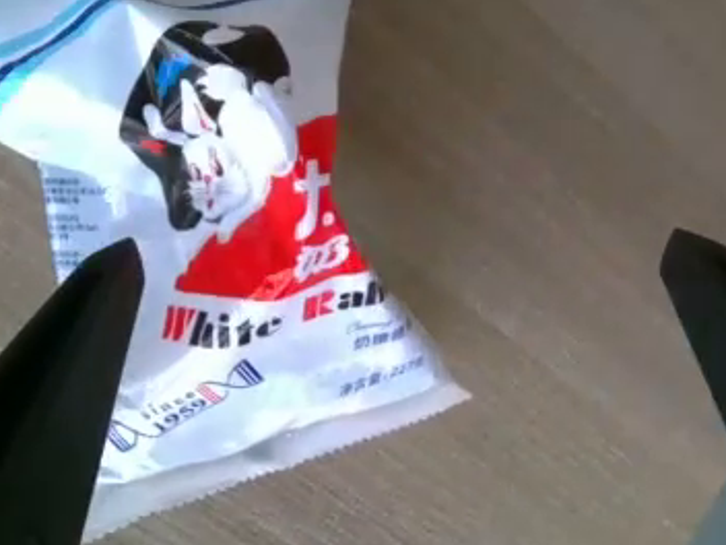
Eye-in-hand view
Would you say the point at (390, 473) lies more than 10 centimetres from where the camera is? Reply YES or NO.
YES

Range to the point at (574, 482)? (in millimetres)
286

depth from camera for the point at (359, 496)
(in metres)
0.256

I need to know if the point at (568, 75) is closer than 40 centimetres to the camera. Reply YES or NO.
YES

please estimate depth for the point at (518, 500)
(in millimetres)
277

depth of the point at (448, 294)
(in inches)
10.5

